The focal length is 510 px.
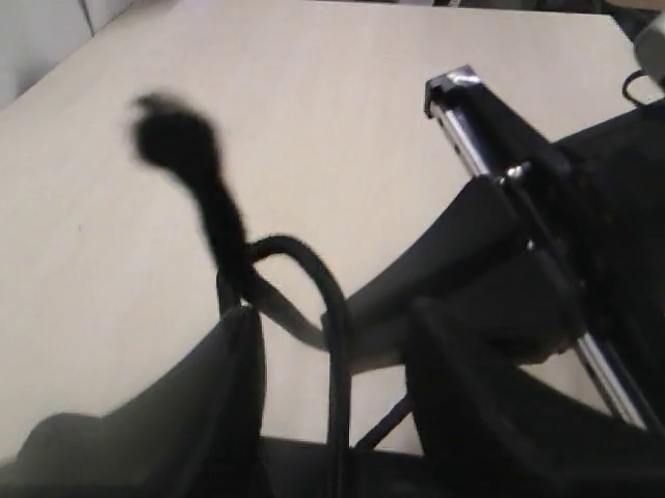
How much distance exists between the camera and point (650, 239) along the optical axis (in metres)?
0.137

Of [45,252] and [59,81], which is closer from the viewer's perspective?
[45,252]

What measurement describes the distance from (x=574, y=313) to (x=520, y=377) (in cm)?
6.9

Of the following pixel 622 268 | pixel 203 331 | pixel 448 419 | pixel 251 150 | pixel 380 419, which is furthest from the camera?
pixel 251 150

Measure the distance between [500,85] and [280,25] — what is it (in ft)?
1.084

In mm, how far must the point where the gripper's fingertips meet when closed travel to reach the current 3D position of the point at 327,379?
187

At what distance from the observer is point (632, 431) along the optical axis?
0.063 m

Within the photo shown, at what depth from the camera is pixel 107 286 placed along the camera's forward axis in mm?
358

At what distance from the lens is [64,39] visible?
2.152 ft

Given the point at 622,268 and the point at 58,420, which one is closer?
the point at 622,268

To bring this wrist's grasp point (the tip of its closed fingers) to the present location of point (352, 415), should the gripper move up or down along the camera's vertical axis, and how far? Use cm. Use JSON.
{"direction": "down", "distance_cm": 7.2}

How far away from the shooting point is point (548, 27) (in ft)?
2.413

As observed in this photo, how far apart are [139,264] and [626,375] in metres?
0.322

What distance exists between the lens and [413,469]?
0.188 m

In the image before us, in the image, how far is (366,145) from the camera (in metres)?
0.502

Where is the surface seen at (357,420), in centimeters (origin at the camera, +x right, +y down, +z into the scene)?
(1.5, 10.6, 28.0)

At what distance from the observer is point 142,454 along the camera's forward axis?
60mm

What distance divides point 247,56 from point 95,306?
0.420 metres

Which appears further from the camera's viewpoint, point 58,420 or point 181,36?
point 181,36

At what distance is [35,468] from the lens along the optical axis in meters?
0.058

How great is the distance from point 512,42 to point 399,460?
25.26 inches

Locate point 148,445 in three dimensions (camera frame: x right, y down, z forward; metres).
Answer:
(-0.022, 0.027, 0.063)

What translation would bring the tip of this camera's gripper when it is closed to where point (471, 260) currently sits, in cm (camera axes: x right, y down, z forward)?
(4.0, -2.1, 3.4)

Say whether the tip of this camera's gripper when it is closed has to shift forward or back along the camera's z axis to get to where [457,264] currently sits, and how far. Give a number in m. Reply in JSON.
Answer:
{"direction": "forward", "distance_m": 0.036}

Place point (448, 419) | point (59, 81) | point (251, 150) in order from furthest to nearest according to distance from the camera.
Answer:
point (59, 81)
point (251, 150)
point (448, 419)

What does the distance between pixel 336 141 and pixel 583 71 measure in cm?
34.2

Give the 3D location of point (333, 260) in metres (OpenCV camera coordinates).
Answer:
(0.002, 0.026, 0.383)
